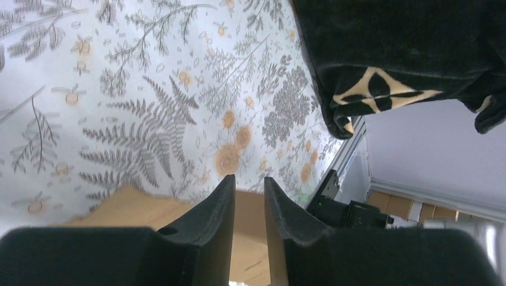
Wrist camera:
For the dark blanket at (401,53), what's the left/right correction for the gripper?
Right 8.3 inches
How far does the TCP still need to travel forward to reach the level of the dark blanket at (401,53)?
10.0 inches
